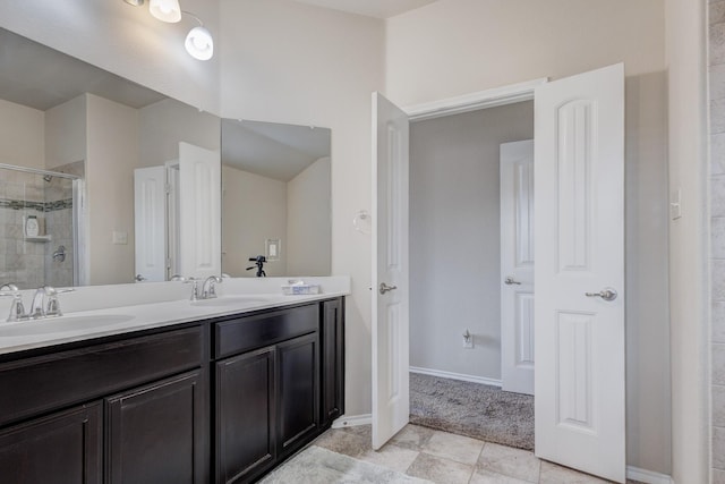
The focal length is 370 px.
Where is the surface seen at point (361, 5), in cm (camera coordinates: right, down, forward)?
(0, -157, 244)

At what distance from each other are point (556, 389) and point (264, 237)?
1.92 m

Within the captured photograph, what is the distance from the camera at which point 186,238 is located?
2123 millimetres

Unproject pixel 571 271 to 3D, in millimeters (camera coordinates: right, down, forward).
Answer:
(1104, 156, 1941)

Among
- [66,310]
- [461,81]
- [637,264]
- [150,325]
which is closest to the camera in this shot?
[150,325]

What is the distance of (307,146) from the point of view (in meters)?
2.49

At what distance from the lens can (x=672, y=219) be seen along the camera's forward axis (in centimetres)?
171

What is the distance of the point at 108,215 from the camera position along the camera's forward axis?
176 cm

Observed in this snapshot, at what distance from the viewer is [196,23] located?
2.21m

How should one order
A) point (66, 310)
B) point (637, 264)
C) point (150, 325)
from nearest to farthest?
1. point (150, 325)
2. point (66, 310)
3. point (637, 264)

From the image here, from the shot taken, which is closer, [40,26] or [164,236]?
[40,26]

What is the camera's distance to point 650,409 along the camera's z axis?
6.00ft

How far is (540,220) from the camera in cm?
203

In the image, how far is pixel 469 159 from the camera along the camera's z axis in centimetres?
333

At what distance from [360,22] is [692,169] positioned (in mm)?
2112

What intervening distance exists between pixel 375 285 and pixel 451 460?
1.04 metres

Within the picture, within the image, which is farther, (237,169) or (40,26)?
(237,169)

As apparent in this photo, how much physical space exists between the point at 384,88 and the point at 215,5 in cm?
119

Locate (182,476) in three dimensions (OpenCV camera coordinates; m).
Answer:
(-0.70, 0.92, 1.44)

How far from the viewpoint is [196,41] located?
2.11 m

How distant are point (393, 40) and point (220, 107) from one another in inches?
49.8

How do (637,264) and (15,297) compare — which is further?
(637,264)

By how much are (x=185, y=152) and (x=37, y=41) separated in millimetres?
754
